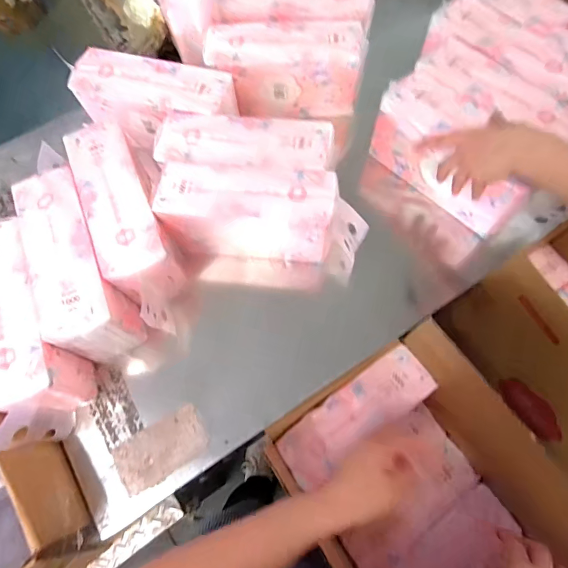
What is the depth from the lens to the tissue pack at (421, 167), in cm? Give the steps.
Edges: (381, 100), (518, 207)
Physical size parallel to the image plane ≈ 27.8 cm
Size in pixels = sqrt((518 - 381)^2 + (207 - 100)^2) = 174 px
Focal length ≈ 390 px
Depth = focal length * physical size / size in pixels = 390 * 27.8 / 174 = 62.3 cm
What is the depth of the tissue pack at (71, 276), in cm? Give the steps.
Edges: (20, 181), (110, 363)
Physical size parallel to the image plane ≈ 30.4 cm
Size in pixels = sqrt((110 - 20)^2 + (363 - 181)^2) = 203 px
Depth = focal length * physical size / size in pixels = 390 * 30.4 / 203 = 58.4 cm
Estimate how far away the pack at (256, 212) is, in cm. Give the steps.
Edges: (152, 206), (332, 217)
Physical size parallel to the image plane ≈ 28.0 cm
Size in pixels = sqrt((332 - 152)^2 + (217 - 206)^2) = 180 px
Depth = focal length * physical size / size in pixels = 390 * 28.0 / 180 = 60.7 cm
